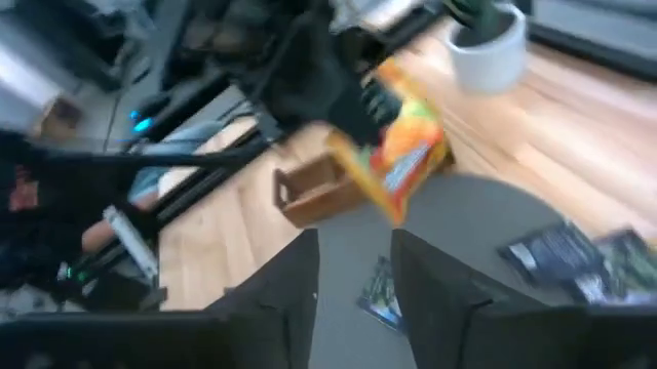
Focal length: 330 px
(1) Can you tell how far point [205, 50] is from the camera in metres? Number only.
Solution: 0.167
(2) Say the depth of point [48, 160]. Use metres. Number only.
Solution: 0.523
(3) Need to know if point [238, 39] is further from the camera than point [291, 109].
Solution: no
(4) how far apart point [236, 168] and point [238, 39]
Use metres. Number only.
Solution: 0.506
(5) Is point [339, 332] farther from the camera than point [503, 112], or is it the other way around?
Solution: point [503, 112]
